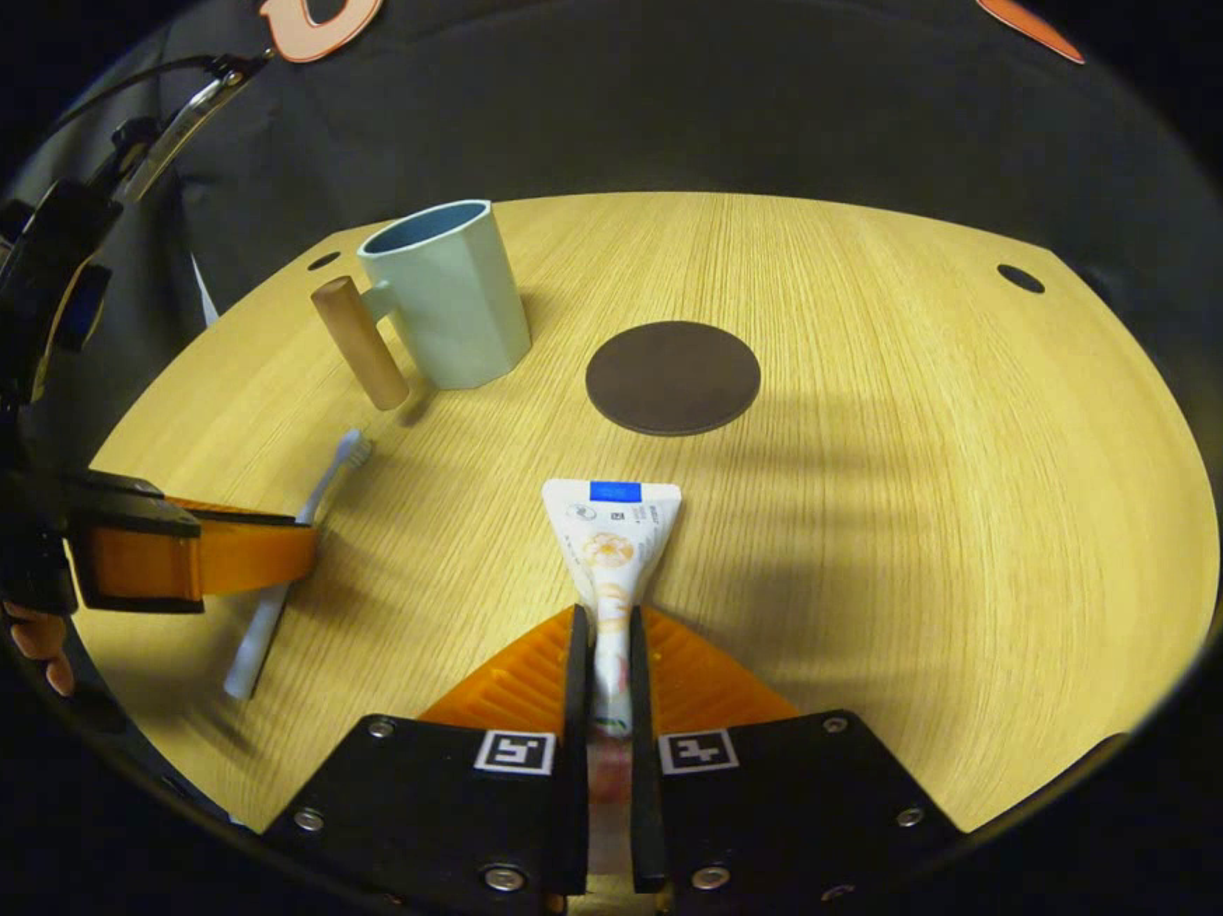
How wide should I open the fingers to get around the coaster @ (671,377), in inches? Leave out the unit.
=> 3.5
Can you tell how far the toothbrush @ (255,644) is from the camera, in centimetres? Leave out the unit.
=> 13.5
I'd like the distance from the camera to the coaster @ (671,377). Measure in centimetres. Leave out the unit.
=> 22.3
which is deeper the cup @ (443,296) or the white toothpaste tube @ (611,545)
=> cup
